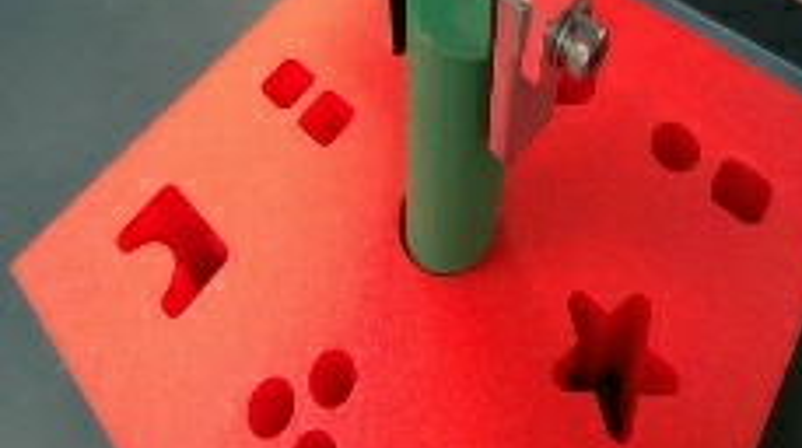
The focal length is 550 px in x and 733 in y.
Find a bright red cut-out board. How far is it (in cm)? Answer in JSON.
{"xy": [323, 428], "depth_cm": 16.6}
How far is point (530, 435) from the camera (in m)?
0.161
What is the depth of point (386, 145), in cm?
21.4
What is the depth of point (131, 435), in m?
0.170
